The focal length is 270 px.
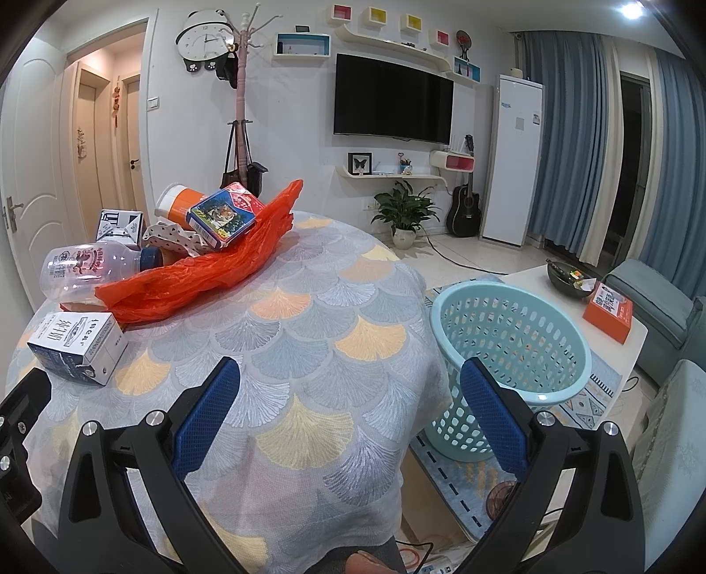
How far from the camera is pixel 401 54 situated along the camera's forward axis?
1592 mm

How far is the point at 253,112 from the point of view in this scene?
1475 mm

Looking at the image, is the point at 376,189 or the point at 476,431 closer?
the point at 476,431

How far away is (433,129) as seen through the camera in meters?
2.004

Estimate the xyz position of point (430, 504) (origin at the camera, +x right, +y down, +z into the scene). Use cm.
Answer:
(13.1, 36.6, 33.7)

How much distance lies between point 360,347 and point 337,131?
6.275ft

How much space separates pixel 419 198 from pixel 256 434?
223.9 centimetres

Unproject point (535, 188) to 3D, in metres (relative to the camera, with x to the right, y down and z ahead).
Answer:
(1.787, -0.964, 2.108)

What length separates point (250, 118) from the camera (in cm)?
148.6

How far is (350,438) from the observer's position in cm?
14.2

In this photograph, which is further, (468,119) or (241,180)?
(468,119)

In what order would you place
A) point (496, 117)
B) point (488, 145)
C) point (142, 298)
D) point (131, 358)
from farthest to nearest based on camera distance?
1. point (488, 145)
2. point (496, 117)
3. point (142, 298)
4. point (131, 358)

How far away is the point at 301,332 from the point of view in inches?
8.43

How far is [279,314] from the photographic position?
0.231 metres

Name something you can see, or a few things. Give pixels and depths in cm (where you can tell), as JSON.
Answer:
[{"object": "orange box", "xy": [610, 312]}, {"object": "light blue basket", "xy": [512, 353], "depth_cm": 46.4}, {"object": "low white table", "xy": [574, 305], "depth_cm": 83.8}, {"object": "fan-patterned cloth", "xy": [308, 319], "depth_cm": 22.9}]

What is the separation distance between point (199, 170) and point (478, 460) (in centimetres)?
203.4

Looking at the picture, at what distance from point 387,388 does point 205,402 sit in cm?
12.2

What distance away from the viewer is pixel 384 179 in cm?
211.8
